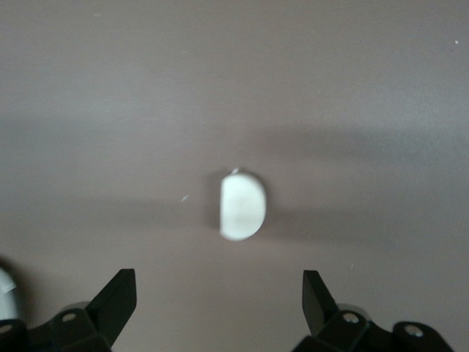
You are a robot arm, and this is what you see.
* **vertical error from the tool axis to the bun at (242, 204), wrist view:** Up by 2.7 centimeters.
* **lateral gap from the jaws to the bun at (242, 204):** Right by 1.5 centimeters.
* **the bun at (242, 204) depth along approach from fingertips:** 11.4 centimeters.
